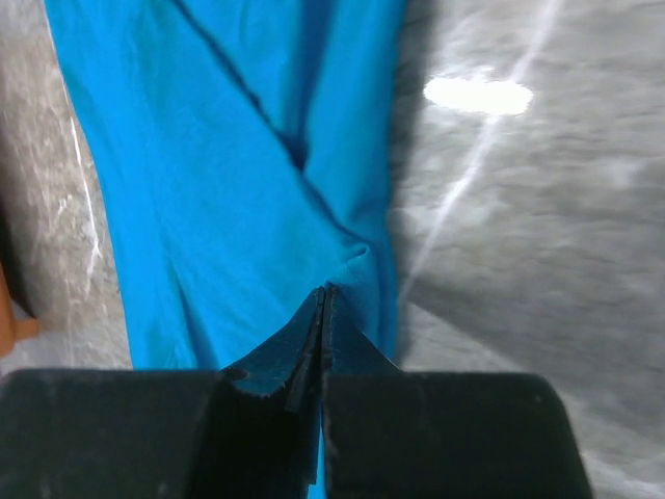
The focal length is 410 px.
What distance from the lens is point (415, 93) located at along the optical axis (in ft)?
0.425

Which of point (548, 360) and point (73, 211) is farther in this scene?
point (73, 211)

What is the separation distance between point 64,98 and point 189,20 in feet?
0.528

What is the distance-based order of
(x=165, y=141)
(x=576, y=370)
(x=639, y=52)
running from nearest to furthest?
(x=639, y=52)
(x=576, y=370)
(x=165, y=141)

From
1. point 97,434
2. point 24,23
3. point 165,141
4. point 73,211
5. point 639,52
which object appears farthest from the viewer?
point 73,211

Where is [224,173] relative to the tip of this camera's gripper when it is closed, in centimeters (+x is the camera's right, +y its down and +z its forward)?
(-4.5, -5.1, 2.9)

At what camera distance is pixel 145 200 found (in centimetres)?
22.8

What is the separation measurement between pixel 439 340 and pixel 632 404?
60mm

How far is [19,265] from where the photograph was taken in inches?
18.02

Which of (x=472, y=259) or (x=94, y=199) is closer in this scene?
(x=472, y=259)

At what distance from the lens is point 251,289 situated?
191 millimetres

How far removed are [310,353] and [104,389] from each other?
0.058m

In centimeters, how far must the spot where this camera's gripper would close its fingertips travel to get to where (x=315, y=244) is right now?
2.0

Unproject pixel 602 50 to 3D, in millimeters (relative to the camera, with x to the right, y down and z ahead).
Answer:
(64, -48, 99)

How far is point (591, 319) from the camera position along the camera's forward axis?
11.7 cm

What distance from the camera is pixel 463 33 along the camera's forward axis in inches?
4.57

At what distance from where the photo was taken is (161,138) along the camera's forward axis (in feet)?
0.637

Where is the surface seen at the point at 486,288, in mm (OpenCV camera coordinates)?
(48, 13, 134)

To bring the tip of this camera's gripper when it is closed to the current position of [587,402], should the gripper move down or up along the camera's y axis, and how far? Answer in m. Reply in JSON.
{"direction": "down", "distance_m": 0.029}

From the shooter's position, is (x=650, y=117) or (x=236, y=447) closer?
(x=236, y=447)

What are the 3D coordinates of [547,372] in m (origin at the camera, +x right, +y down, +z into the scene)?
(0.066, 0.040, 0.130)

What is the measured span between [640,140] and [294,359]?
0.098 m

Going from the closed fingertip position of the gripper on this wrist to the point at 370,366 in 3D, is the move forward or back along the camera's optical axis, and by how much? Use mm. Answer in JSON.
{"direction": "back", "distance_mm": 69}

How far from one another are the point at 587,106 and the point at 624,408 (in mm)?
87

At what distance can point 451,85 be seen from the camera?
0.401 feet

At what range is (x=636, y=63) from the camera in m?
0.096

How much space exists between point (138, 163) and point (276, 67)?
120mm
